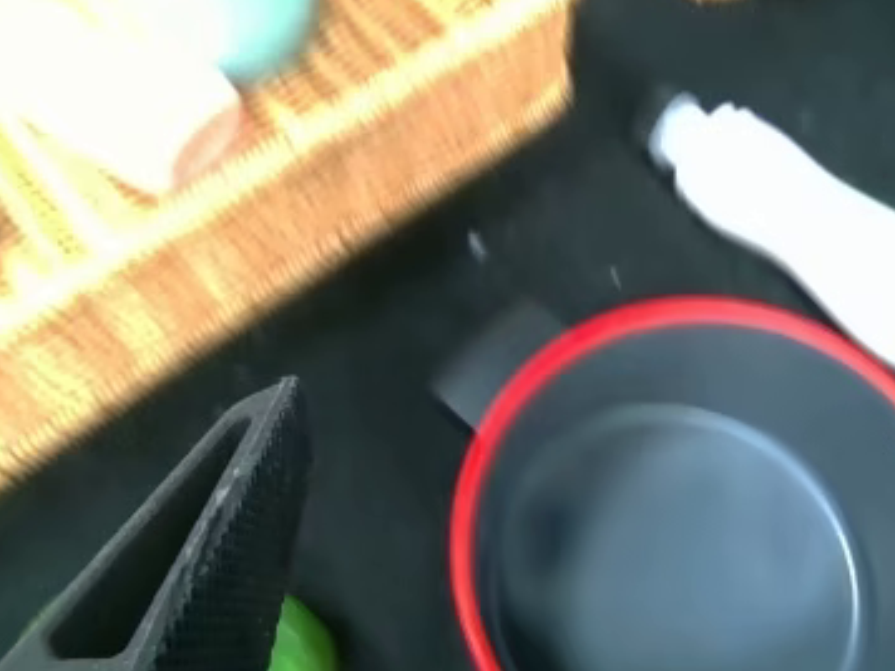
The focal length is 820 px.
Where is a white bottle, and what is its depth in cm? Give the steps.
Location: (893, 282)
Endpoints: (784, 269), (847, 184)
Apparent size = √((847 − 784)² + (269 − 184)²) = 106 px
Actual size ≈ 3.8 cm
Distance = focal length × actual size ÷ apparent size = 820 × 3.8 ÷ 106 = 29.4 cm
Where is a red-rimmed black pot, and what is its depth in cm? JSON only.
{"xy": [720, 611], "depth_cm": 27.9}
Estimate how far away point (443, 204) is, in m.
0.33
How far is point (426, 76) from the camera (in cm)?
27.4
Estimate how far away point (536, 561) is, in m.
0.28
